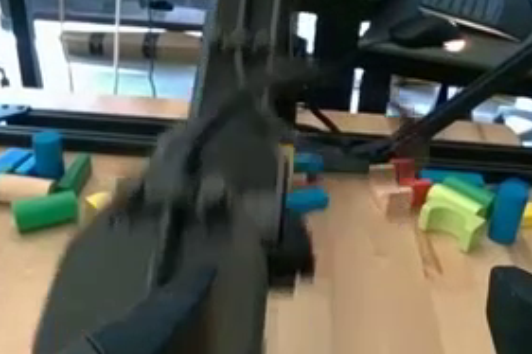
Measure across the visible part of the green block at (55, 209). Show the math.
Actual size ≈ 5.8 cm
Edges: (16, 218), (77, 204)
Apparent size = √((77 - 16)² + (218 - 204)²) = 63 px
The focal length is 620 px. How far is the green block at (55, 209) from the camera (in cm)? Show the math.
Depth = focal length · actual size / apparent size = 620 · 5.8 / 63 = 57.1 cm
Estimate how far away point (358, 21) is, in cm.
100.3
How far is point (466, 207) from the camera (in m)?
0.641
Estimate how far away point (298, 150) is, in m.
0.738
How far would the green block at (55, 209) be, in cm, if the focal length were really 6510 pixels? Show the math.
Depth = focal length · actual size / apparent size = 6510 · 5.8 / 63 = 599.3 cm
